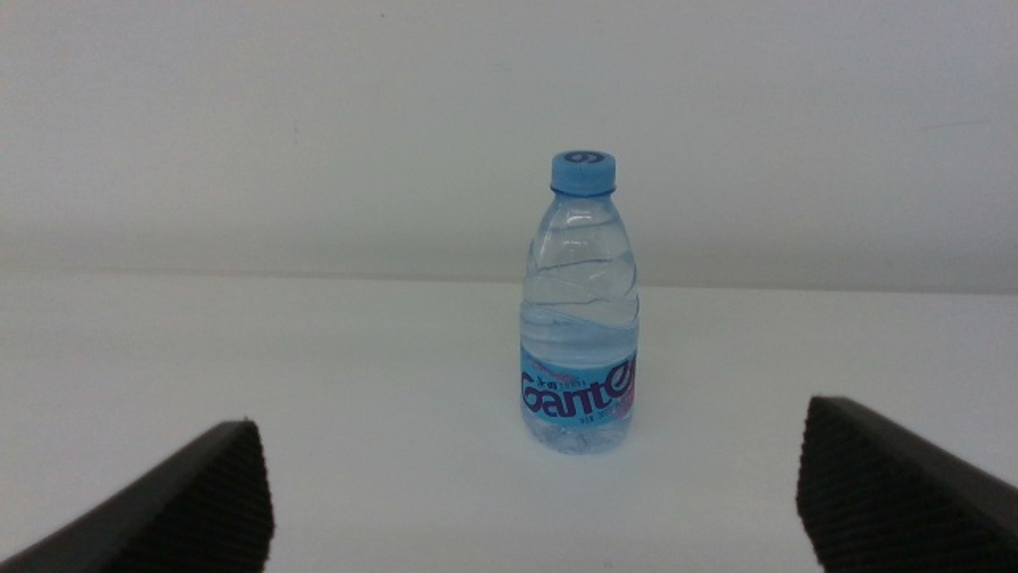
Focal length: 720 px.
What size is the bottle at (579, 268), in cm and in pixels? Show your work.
Physical size ≈ 16.1 cm
Edge pixels: (579, 152), (579, 452)
Size in pixels = 452 − 152 = 300 px
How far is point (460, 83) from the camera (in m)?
0.590
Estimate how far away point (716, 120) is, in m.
0.585
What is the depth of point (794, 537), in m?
0.348
